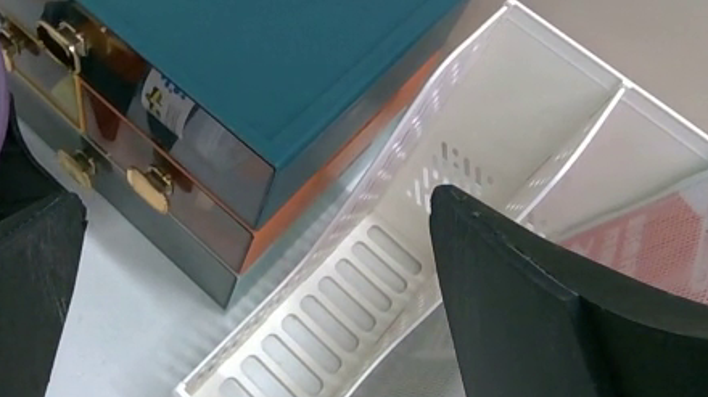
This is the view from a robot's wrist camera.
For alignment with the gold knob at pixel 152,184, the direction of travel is left.
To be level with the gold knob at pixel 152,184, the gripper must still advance 16.0 centimetres.
